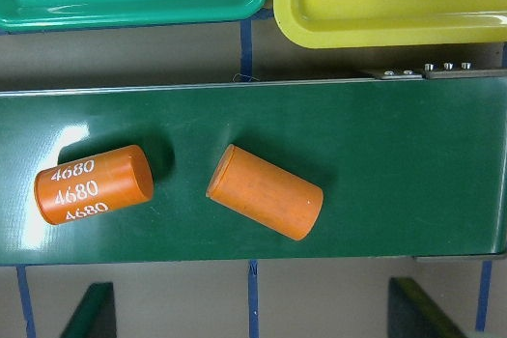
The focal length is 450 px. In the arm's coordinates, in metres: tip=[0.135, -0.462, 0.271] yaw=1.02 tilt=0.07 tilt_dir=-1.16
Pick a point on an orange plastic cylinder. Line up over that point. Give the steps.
Orange plastic cylinder: at (253, 186)
Going straight down, the gripper lands at: (241, 165)
Gap right in the picture ~ 0.009 m
Gap up in the picture ~ -0.015 m
Picture right, in the arm's axes = (cos(yaw), sin(yaw)) = (cos(1.02), sin(1.02)) = (0.523, 0.852)
Picture up, in the arm's axes = (-sin(yaw), cos(yaw)) = (-0.852, 0.523)
Move = gap right * picture right + gap up * picture up = 0.009 * (0.523, 0.852) + (-0.015) * (-0.852, 0.523) = (0.017, 0.000) m
Goal = tip + move = (0.135, -0.462) + (0.017, 0.000) = (0.152, -0.462) m
Distance to move = sqrt(0.017**2 + 0.000**2) = 0.017 m
Lined up before the move (within 0.02 m)? 0.017 < 0.02, so yes
